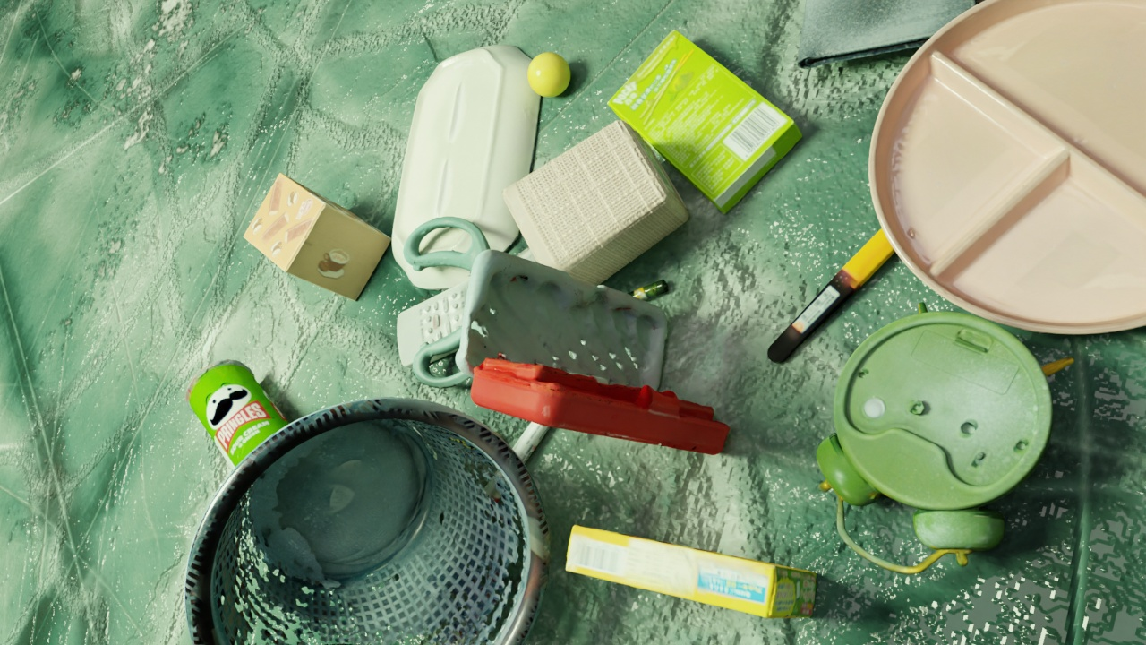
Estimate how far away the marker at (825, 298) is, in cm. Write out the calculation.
Opposite edges: (888, 240), (769, 359)
Actual span parallel to the image plane: about 11.7 cm
Apparent span = sqrt((888 - 769)^2 + (359 - 240)^2) = 168 px
Focal length: about 820 px
Depth = focal length * actual span / apparent span = 820 * 11.7 / 168 = 57.1 cm
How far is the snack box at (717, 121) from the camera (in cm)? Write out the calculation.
Opposite edges: (645, 60), (767, 171)
Actual span parallel to the image plane: about 13.5 cm
Apparent span = sqrt((767 - 645)^2 + (171 - 60)^2) = 165 px
Depth = focal length * actual span / apparent span = 820 * 13.5 / 165 = 67.1 cm
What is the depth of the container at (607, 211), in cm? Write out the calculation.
Opposite edges: (530, 251), (664, 169)
Actual span parallel to the image plane: about 12.5 cm
Apparent span = sqrt((664 - 530)^2 + (251 - 169)^2) = 157 px
Depth = focal length * actual span / apparent span = 820 * 12.5 / 157 = 65.3 cm
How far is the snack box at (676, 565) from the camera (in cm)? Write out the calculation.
Opposite edges: (567, 551), (815, 599)
Actual span parallel to the image plane: about 16.3 cm
Apparent span = sqrt((815 - 567)^2 + (599 - 551)^2) = 253 px
Depth = focal length * actual span / apparent span = 820 * 16.3 / 253 = 52.8 cm
